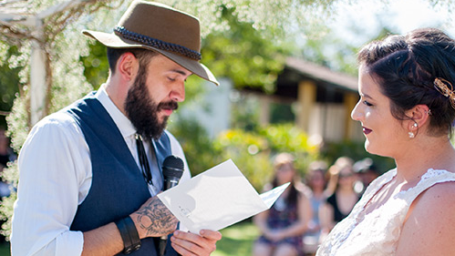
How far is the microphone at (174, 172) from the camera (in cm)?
235.0
